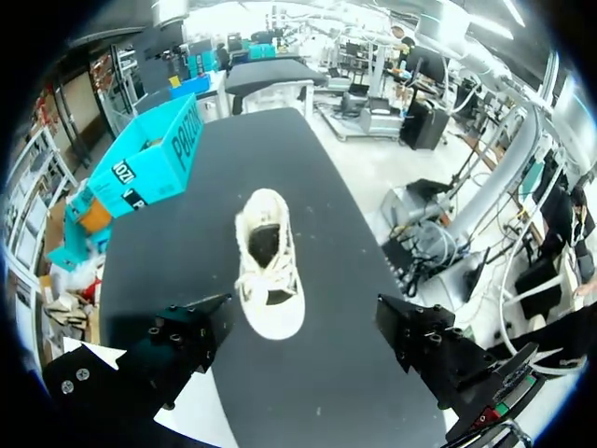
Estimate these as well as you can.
Q: Distance from camera to the point at (400, 233): does it exceed 51 centimeters? Answer in JSON.
A: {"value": true}
Q: Distance of the shoe at (269, 271) from camera < 50 centimeters? Answer in JSON.
A: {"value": true}
Q: Determine whether the point at (304, 249) is located at a distance greater than 19 centimeters from the camera. Answer in JSON.
A: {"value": true}
Q: Give the depth of the point at (211, 107) relative to the camera. Give it in centimetres. Answer in JSON.
A: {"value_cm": 125.1}
Q: In the actual world, the shoe at (269, 271) is how far from the point at (211, 107) (centimetres)? Answer in JSON.
A: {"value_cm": 164.0}
